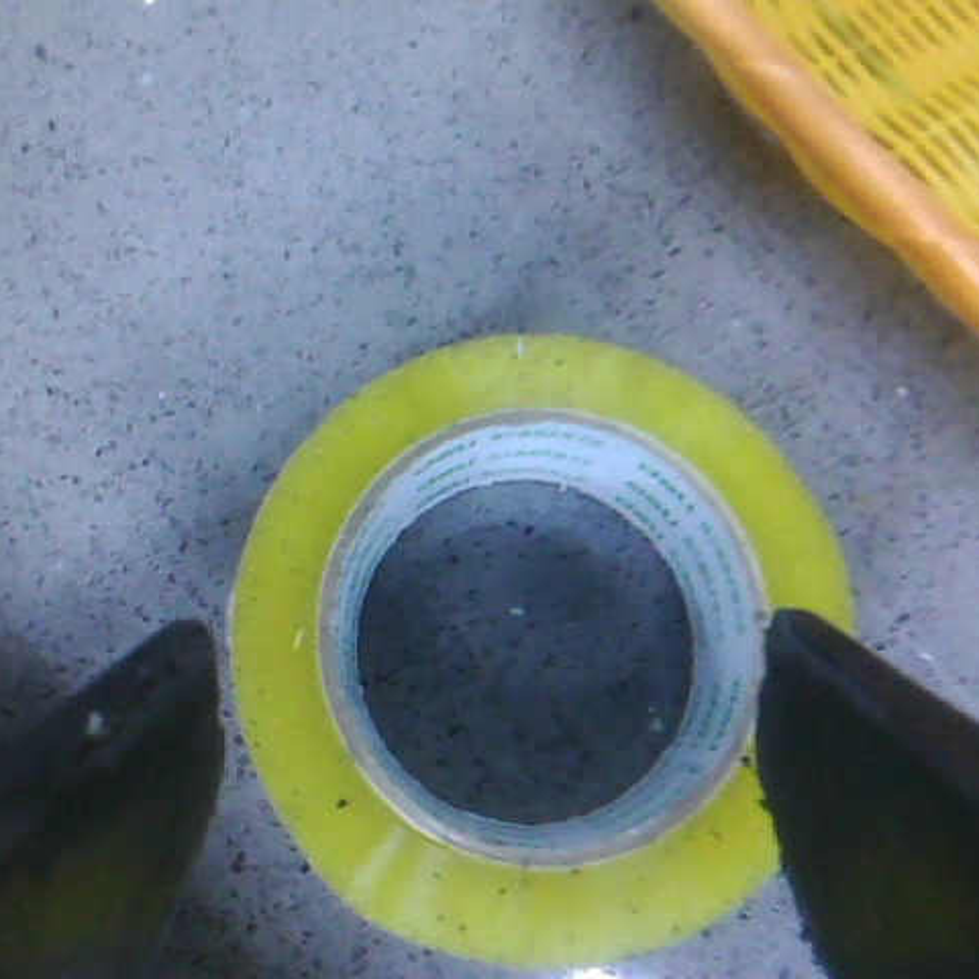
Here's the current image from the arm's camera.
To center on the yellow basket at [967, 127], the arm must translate right.
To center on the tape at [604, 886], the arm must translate right.
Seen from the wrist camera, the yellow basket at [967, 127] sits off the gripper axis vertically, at 6.1 cm up.
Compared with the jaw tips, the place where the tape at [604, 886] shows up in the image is lower.
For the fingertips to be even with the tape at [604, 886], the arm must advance 2.8 cm.
